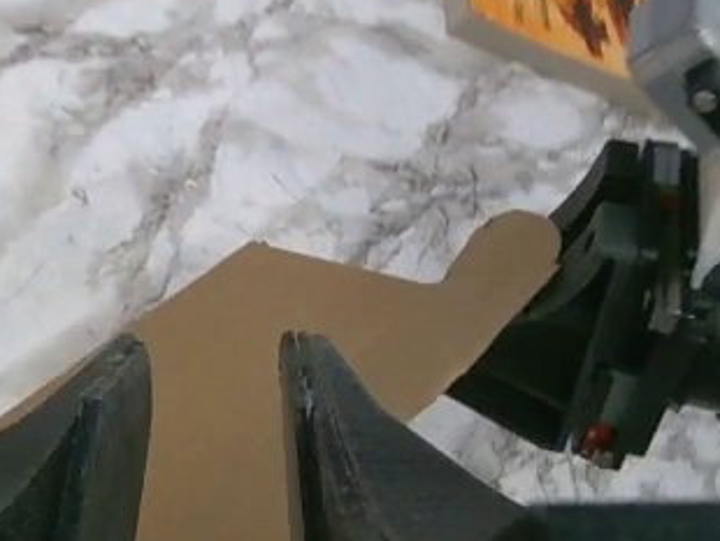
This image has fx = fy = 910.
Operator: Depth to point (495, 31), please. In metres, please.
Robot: It's about 0.599 metres away.
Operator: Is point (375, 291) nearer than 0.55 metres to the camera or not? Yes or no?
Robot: yes
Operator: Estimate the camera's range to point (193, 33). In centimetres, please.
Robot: Approximately 48.4 centimetres.
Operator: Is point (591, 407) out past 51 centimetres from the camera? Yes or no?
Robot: no
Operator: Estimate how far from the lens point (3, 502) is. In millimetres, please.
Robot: Roughly 76 millimetres.
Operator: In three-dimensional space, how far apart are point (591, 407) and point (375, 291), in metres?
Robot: My estimate is 0.084 metres.
